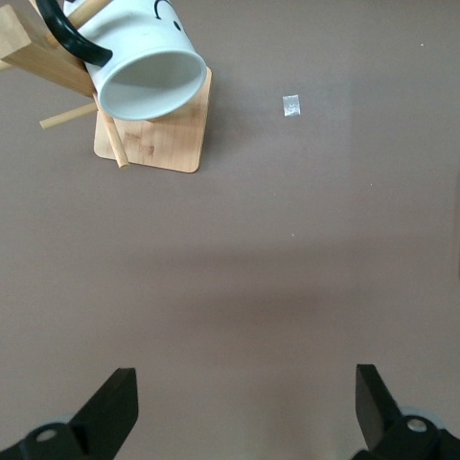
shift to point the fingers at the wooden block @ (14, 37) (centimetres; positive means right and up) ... [-15.5, 18.1]
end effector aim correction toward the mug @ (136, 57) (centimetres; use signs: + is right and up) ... [-8.9, 18.1]
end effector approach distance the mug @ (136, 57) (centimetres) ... 12.1
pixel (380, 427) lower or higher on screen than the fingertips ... lower
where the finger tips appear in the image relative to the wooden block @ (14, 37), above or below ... below
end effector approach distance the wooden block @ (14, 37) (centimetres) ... 8.8
